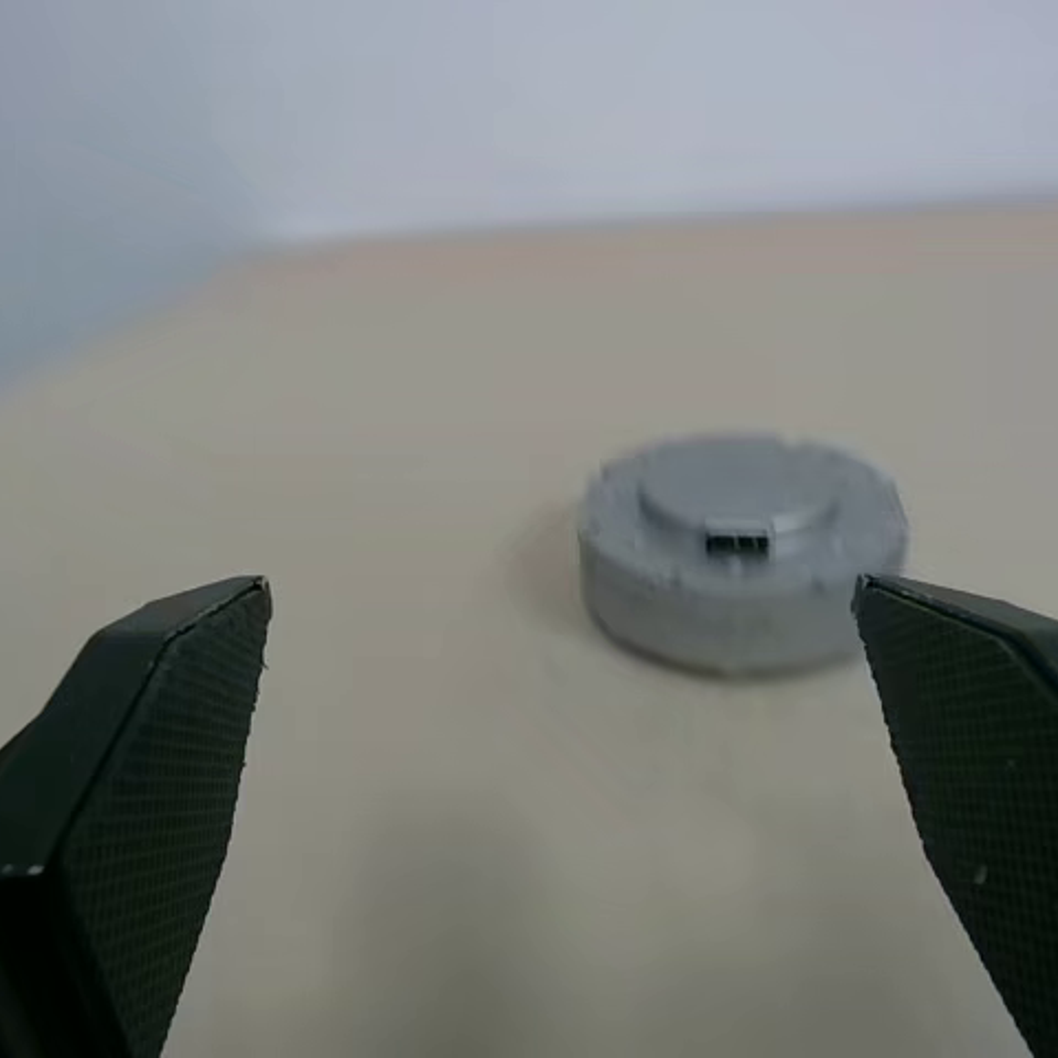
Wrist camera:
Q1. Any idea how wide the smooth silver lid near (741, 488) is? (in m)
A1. Probably around 0.074 metres.

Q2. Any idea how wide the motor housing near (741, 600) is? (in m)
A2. Probably around 0.074 metres.

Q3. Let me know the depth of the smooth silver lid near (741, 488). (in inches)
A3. Somewhere near 8.2 inches.

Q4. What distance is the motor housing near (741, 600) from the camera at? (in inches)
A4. Roughly 7.4 inches.

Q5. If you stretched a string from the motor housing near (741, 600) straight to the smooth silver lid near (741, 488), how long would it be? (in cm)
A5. Somewhere around 3.4 centimetres.

